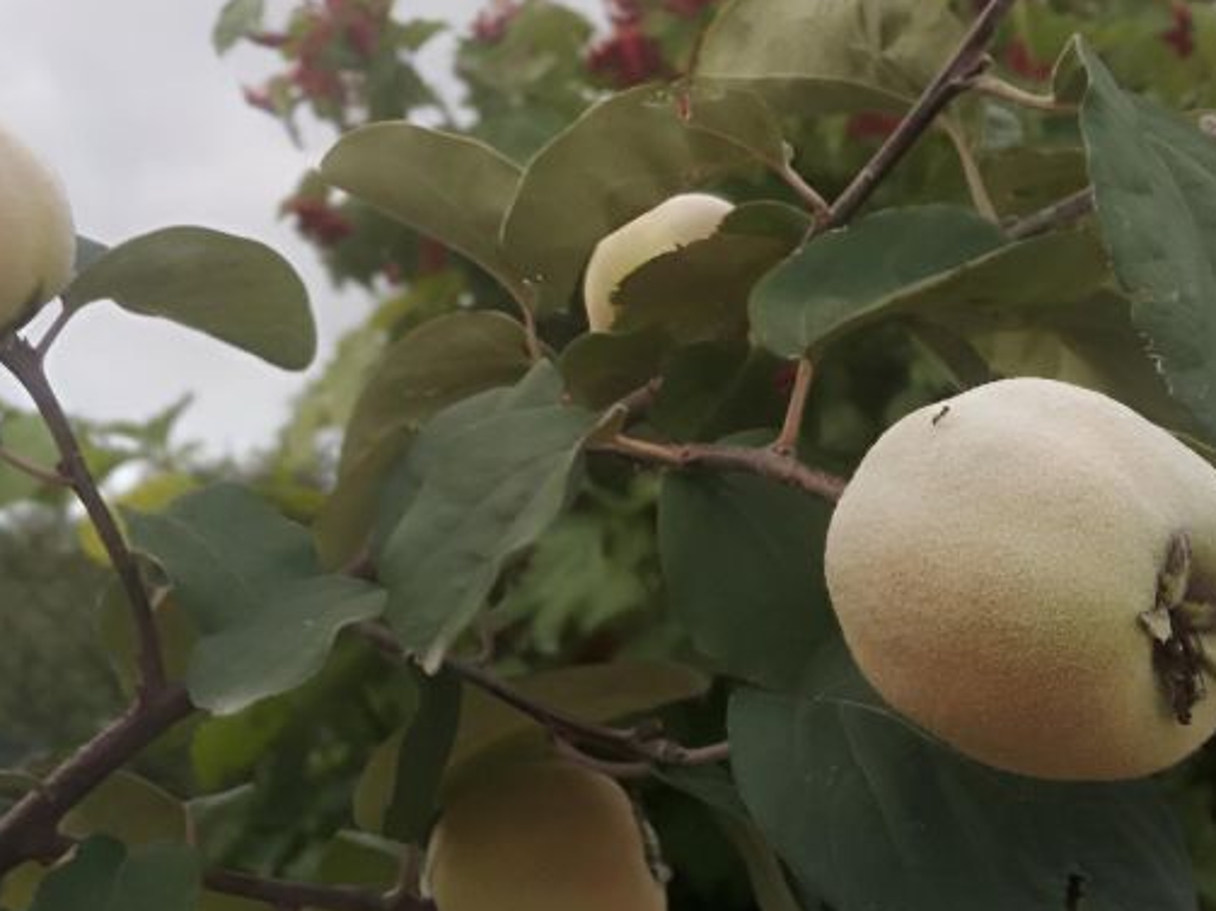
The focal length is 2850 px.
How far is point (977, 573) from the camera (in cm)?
47.2
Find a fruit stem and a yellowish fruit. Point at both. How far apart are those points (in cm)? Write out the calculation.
Fruit stem: pixel (90, 501), depth ≈ 59.3 cm
Yellowish fruit: pixel (1052, 581), depth ≈ 46.9 cm
Difference across the image ≈ 17.9 cm
Depth difference = 59.3 - 46.9 = 12.4 cm
Distance = √(difference across the image² + depth difference²) = √(17.9² + 12.4²) = 21.8 cm
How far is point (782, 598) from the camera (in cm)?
58.8
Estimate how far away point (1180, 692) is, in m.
0.48
